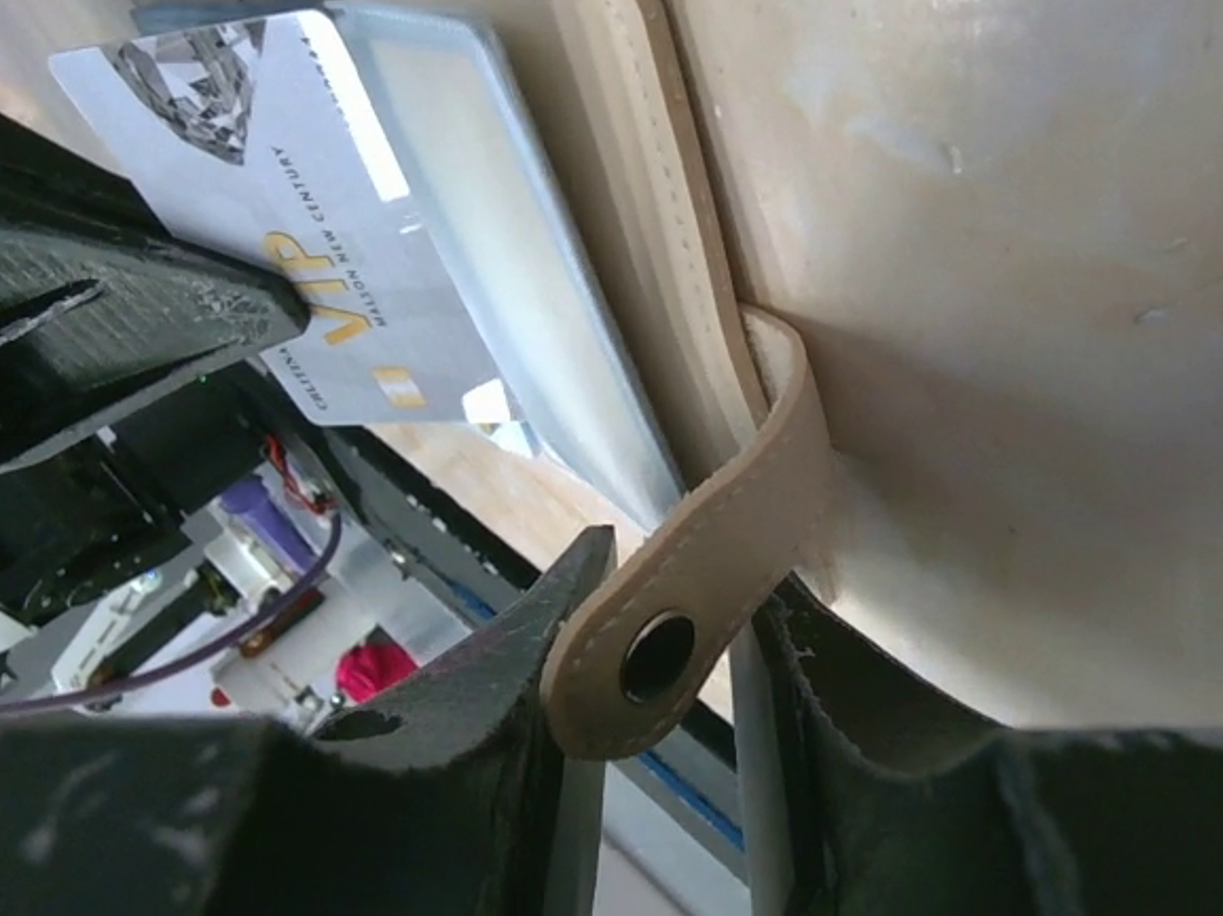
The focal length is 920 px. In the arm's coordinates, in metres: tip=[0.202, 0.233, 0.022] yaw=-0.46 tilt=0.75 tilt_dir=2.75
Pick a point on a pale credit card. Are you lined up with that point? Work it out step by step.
Pale credit card: at (225, 106)
Spot straight below the gripper: (715, 501)
Gap right in the picture ≈ -0.086 m
Gap up in the picture ≈ 0.047 m
Picture right, in the arm's axes = (cos(yaw), sin(yaw)) = (cos(-0.46), sin(-0.46)) = (0.896, -0.444)
Picture up, in the arm's axes = (-sin(yaw), cos(yaw)) = (0.444, 0.896)
Move = gap right · picture right + gap up · picture up = -0.086 · (0.896, -0.444) + 0.047 · (0.444, 0.896) = (-0.056, 0.080) m
Goal = tip + move = (0.202, 0.233) + (-0.056, 0.080) = (0.146, 0.313) m
Length of the move = √((-0.056)² + 0.080²) = 0.098 m
Lined up (within 0.02 m)? 0.098 ≥ 0.02, so no
